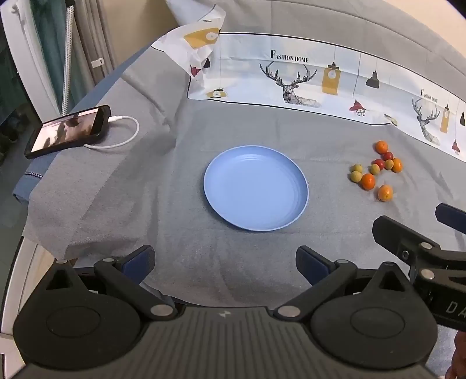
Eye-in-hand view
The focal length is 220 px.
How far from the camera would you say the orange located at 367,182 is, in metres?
0.409 metres
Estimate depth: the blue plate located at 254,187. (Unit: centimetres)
41.1 centimetres
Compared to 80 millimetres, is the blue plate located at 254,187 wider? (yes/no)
Yes
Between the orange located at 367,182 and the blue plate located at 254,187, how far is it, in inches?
10.3 inches
